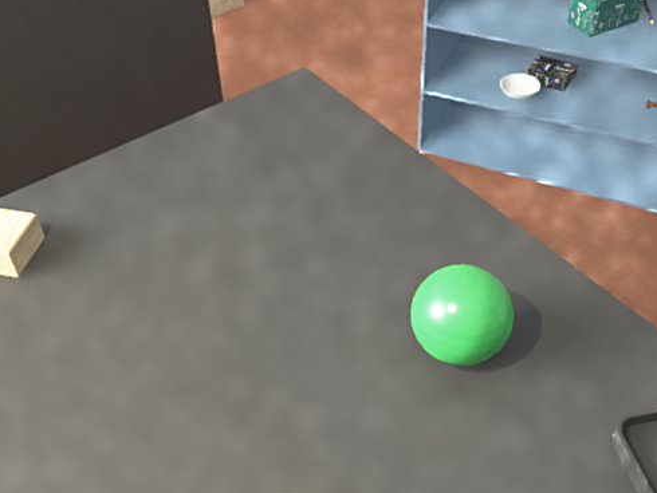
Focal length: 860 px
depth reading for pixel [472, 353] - 55.2 centimetres
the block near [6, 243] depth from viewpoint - 65.0 centimetres
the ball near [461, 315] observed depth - 54.3 centimetres
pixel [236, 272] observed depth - 65.8 centimetres
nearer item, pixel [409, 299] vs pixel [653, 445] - Pixel [653, 445]
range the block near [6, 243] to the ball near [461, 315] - 35.1 centimetres
